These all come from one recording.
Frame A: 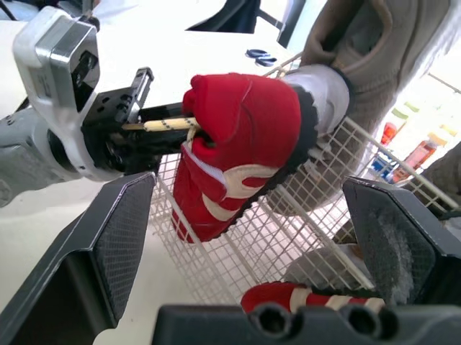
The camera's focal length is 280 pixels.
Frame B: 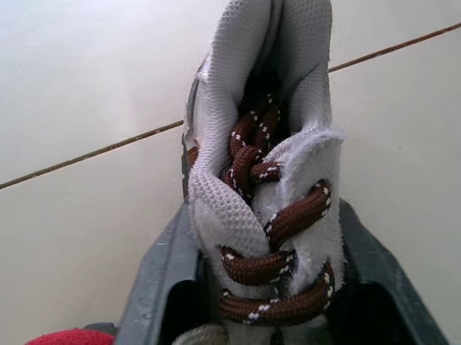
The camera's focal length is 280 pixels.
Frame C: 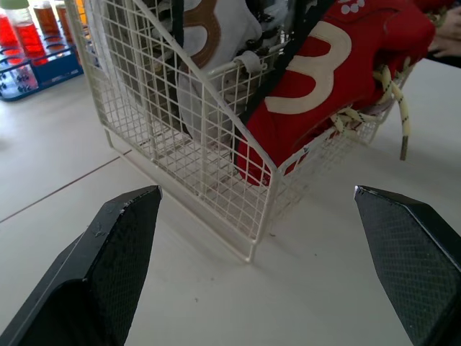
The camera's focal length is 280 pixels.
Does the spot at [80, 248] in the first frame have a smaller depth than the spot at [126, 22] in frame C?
Yes
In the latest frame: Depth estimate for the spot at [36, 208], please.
~26.4 cm
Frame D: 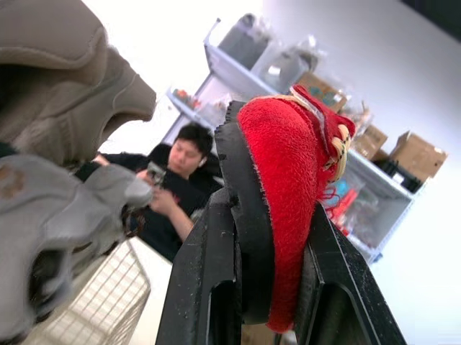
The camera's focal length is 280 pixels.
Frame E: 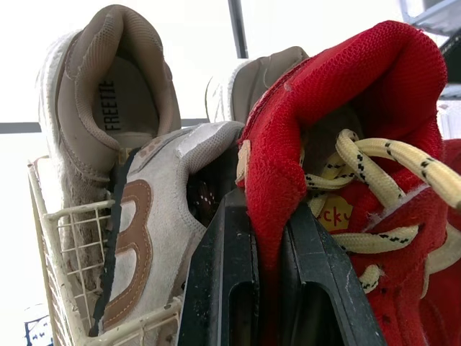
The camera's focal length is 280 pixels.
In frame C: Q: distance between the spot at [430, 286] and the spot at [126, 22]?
~22.2 cm
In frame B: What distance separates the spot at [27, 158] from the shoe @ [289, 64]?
~11.8 cm
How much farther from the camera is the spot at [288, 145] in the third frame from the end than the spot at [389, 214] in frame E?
13.0 cm
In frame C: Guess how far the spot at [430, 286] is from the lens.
~6.3 cm
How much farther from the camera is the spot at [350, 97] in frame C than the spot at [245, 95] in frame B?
12.6 cm
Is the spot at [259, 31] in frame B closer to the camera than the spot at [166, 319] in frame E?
Yes
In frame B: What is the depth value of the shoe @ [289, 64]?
~7.2 cm
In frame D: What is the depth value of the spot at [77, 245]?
~14.0 cm
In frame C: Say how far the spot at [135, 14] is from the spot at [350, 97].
~15.8 cm
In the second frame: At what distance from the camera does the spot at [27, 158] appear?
~12.3 cm
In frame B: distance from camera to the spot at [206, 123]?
~7.0 cm
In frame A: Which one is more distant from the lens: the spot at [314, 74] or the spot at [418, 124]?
The spot at [418, 124]
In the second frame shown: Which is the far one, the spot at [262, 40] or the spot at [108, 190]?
The spot at [108, 190]
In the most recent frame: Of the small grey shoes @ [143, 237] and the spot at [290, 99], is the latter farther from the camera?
No
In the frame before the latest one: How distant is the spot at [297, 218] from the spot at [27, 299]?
~13.1 cm
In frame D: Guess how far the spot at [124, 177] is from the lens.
~26.6 cm
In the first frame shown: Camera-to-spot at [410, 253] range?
~6.8 cm
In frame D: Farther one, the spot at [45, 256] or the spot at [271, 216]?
The spot at [45, 256]
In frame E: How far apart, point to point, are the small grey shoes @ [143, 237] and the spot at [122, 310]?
~3.4 cm
